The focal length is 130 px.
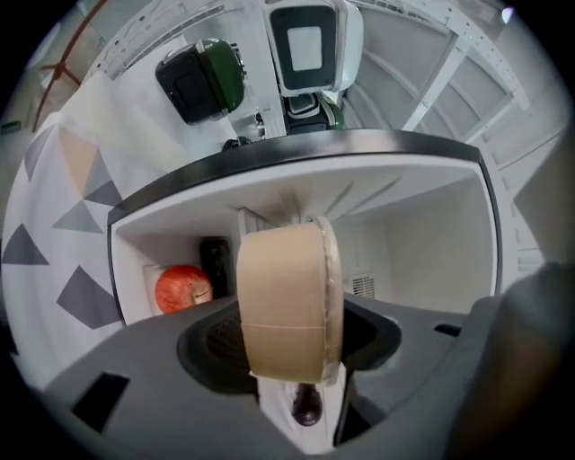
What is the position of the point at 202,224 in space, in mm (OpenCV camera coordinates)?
(-97, -4, 137)

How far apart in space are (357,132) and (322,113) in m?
0.493

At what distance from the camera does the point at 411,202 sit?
149 mm

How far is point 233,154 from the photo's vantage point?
76 millimetres

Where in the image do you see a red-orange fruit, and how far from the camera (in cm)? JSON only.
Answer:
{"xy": [182, 287], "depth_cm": 13.7}

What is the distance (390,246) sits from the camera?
238mm

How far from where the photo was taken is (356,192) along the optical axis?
0.381 ft

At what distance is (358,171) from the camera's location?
0.250 feet

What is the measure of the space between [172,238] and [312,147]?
233 mm

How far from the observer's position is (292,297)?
62 mm

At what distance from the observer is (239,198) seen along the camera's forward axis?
91 millimetres

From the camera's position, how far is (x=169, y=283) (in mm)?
132

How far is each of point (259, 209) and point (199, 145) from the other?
23.06 inches

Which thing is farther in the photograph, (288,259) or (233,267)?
(233,267)

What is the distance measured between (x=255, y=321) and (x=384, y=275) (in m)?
0.293

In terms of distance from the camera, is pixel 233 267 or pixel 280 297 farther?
pixel 233 267

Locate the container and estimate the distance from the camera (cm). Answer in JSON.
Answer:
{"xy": [286, 302], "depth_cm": 6.2}

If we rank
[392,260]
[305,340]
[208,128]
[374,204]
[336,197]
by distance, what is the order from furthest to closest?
[208,128]
[392,260]
[374,204]
[336,197]
[305,340]

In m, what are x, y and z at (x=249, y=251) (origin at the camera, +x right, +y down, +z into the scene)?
(-0.023, 0.014, 0.077)

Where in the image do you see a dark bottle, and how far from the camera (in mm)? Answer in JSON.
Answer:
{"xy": [215, 263], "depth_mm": 234}
